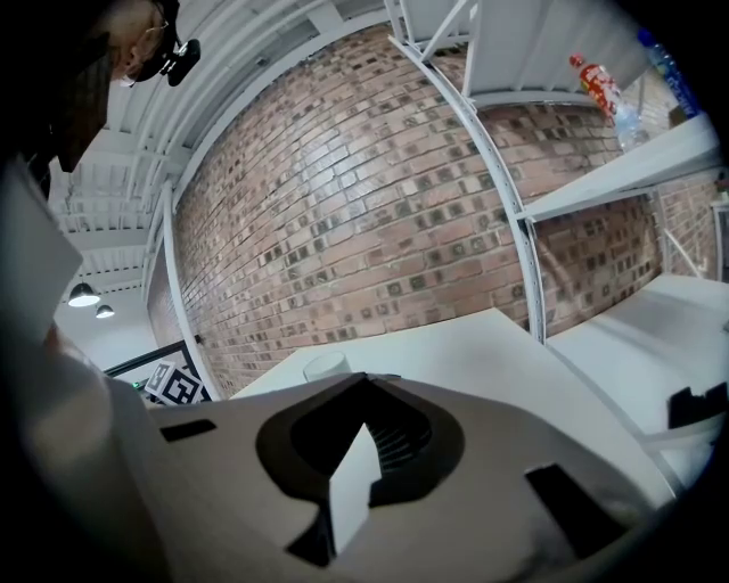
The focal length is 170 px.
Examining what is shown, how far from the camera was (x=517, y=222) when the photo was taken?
1.194ft

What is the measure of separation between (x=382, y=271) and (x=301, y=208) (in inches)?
16.52

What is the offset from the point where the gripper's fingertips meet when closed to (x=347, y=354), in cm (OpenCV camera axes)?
(-5.0, 16.3, 43.1)

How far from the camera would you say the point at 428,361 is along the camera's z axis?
0.353 m

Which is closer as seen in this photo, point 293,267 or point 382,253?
point 382,253

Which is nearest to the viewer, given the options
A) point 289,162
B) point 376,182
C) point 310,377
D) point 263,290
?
point 310,377

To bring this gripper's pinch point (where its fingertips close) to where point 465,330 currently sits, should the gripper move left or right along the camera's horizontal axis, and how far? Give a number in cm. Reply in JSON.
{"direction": "right", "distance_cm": 27.5}

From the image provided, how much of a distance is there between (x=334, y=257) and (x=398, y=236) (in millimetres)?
244

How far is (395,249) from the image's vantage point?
1.802 ft

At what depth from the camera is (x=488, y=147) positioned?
35.3 centimetres

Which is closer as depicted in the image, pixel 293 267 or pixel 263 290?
pixel 293 267

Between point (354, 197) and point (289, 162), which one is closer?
point (354, 197)

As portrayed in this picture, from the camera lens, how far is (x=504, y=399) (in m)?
0.176

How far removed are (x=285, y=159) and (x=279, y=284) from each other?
574 millimetres

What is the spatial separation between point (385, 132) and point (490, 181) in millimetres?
393

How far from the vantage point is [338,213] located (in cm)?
59.3

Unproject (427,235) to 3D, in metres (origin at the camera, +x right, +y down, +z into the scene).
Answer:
(0.195, -0.166, 0.510)

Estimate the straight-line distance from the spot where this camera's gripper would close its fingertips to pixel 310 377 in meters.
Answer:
0.225

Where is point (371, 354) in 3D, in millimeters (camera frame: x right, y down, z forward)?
(19, 195, 484)

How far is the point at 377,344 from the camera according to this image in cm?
54.1

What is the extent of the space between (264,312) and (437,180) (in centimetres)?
93.8

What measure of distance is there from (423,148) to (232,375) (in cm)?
181.4

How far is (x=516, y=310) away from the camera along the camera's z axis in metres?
0.450

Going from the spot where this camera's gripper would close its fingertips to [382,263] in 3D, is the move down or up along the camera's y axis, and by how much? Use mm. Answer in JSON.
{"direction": "up", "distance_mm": 136}

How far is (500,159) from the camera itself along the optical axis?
343mm

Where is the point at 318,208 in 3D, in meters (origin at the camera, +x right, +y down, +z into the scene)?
(-0.181, -0.306, 0.617)

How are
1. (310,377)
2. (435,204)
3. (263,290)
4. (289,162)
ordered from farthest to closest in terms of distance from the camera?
(263,290), (289,162), (435,204), (310,377)
